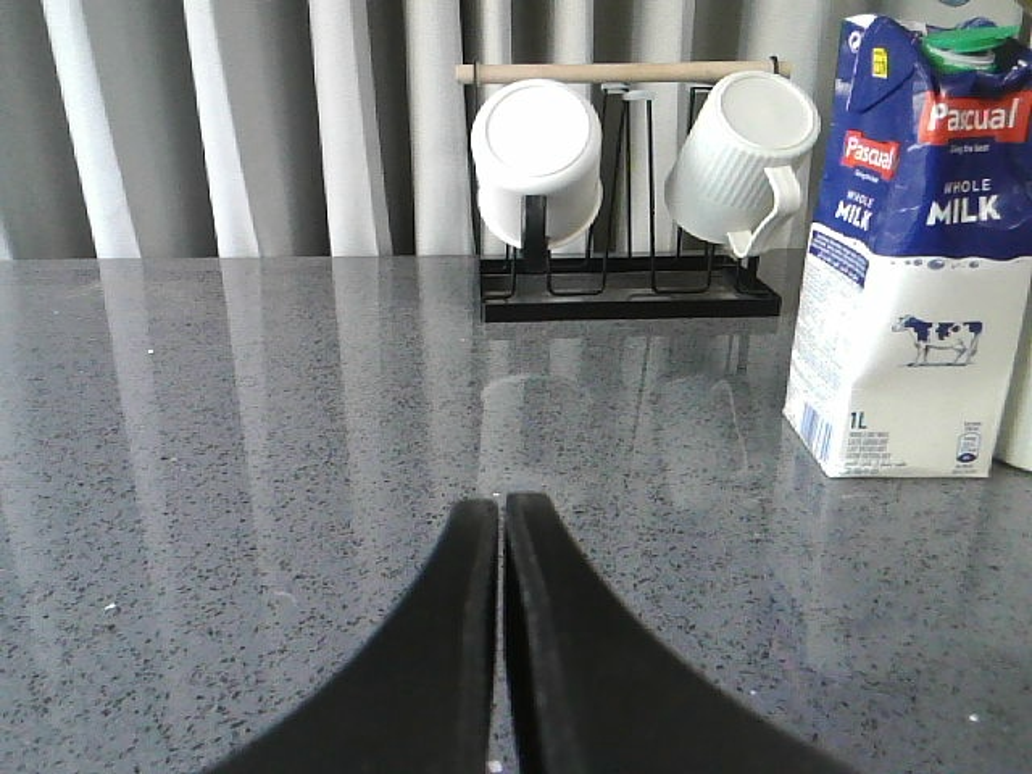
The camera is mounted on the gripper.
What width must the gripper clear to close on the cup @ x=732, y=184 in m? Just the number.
0.083
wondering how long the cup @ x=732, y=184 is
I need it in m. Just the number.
0.117
